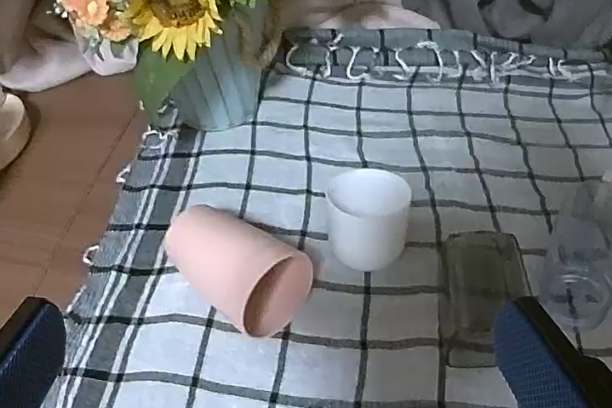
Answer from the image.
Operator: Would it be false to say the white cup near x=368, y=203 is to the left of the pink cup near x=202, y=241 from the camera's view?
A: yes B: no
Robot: A
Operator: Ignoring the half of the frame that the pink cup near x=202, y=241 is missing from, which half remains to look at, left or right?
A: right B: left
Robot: B
